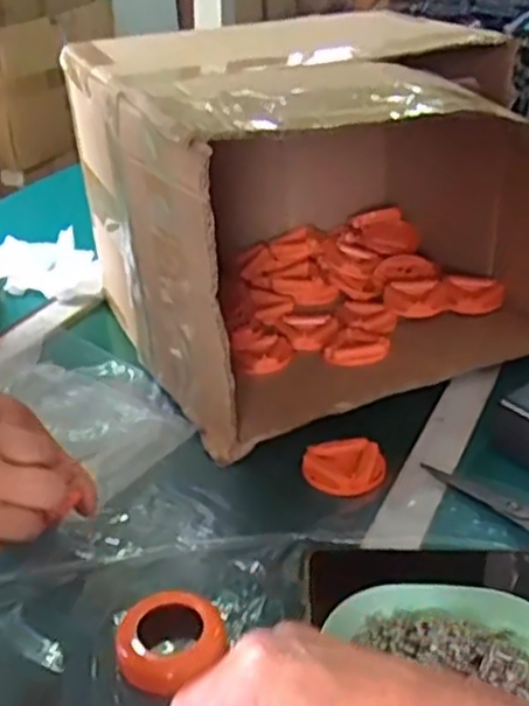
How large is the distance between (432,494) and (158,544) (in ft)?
0.685

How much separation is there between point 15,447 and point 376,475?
31.0 centimetres

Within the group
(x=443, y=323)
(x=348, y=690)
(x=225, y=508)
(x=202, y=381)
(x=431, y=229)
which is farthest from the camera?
(x=431, y=229)

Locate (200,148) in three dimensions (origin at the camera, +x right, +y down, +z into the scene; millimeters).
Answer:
(-42, -134, 535)

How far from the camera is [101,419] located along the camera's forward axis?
28.04 inches

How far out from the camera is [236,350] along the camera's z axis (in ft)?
2.546

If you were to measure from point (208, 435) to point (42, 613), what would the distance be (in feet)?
0.713

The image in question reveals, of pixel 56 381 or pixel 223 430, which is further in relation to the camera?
pixel 56 381

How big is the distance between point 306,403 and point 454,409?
131 mm

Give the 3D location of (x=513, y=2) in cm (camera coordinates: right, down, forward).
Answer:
(75.7, -106.6, 252.1)

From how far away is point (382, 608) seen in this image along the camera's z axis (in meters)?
0.477

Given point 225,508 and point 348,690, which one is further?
point 225,508

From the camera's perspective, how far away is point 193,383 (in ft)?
2.289

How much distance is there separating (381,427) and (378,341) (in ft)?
0.354

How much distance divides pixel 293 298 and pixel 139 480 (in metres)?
0.328

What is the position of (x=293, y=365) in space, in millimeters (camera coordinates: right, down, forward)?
(28, 13, 772)

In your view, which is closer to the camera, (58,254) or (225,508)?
(225,508)

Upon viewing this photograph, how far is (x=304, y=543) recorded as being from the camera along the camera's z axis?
1.812ft

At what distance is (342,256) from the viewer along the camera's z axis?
3.055ft

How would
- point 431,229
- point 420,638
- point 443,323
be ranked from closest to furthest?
point 420,638 < point 443,323 < point 431,229

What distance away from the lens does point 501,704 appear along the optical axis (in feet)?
0.892

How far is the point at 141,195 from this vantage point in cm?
64.7

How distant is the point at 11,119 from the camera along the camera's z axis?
273.8 cm
